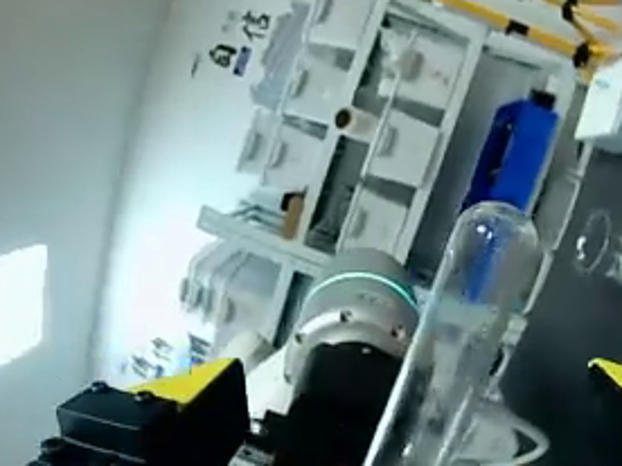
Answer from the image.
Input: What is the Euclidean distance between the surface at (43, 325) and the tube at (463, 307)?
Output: approx. 9.7 feet
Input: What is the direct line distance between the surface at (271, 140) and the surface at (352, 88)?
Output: approx. 1.4 feet
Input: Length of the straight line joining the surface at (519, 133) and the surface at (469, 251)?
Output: approx. 5.8 feet
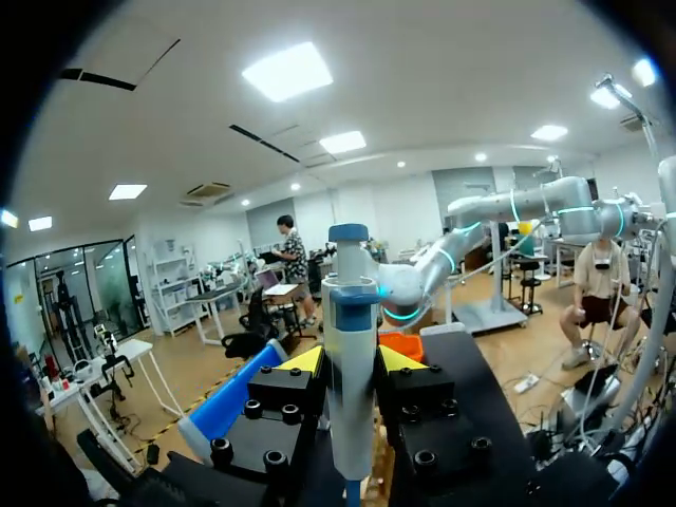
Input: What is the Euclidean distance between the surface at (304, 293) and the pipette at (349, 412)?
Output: approx. 10.4 feet
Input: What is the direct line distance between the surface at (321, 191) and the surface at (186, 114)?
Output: approx. 14.0 feet
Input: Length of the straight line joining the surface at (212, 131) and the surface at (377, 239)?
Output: approx. 14.1 feet
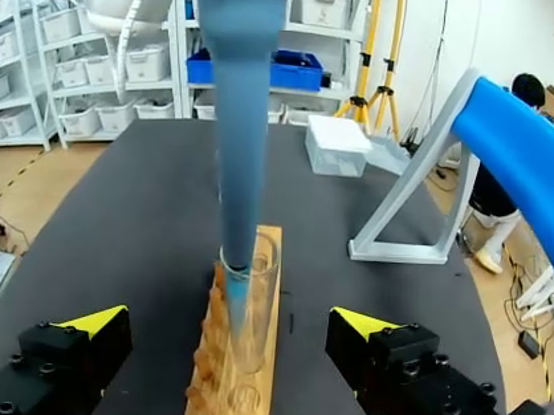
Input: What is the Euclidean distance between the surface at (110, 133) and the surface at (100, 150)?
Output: approx. 0.6 feet
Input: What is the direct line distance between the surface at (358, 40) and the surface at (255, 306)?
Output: approx. 5.9 feet
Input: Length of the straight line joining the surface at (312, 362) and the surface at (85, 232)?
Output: approx. 1.2 feet
